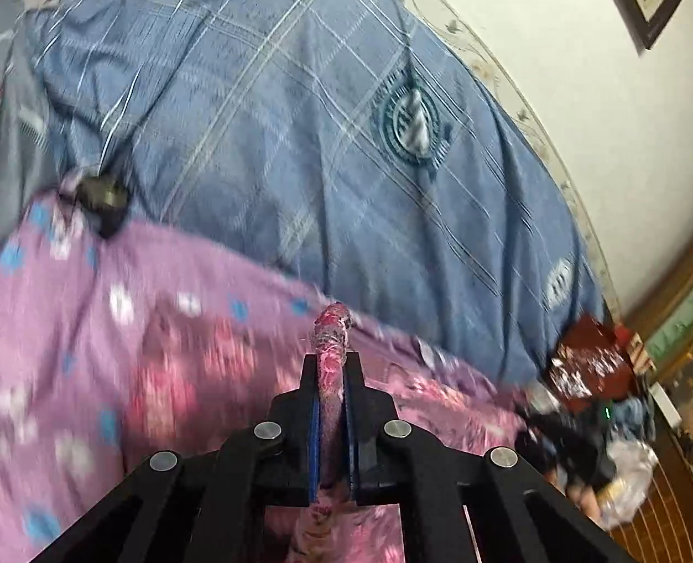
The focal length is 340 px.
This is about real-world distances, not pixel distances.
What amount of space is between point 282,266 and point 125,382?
0.239 metres

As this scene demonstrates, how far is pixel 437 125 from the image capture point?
0.424 meters

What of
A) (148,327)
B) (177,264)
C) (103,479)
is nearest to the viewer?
(103,479)

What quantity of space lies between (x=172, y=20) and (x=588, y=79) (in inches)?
35.86

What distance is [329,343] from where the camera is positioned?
121 mm

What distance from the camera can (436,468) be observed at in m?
0.064

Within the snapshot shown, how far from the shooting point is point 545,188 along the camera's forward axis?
580 millimetres

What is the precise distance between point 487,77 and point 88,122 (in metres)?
0.767

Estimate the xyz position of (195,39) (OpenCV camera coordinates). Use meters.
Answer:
(-0.153, -0.251, 0.261)

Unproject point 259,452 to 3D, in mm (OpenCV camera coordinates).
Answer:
(-20, 40, 70)

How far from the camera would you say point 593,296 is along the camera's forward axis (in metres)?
0.803

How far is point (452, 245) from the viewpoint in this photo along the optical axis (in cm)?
50.7

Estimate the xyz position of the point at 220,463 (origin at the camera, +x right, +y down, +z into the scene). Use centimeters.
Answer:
(-2.8, 4.1, 6.5)

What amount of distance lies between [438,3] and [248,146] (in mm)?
559

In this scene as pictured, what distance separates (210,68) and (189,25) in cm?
5.9

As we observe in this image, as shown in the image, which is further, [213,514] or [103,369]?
[103,369]

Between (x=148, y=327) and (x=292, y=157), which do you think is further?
(x=292, y=157)

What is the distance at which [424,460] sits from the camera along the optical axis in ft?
0.219

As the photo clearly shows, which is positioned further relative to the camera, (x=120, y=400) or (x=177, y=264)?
(x=177, y=264)

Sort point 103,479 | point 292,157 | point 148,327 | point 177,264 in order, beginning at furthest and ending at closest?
point 292,157
point 177,264
point 148,327
point 103,479

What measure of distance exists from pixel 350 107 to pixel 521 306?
522 millimetres

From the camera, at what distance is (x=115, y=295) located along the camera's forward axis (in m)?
0.215

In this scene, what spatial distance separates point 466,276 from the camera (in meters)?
0.541
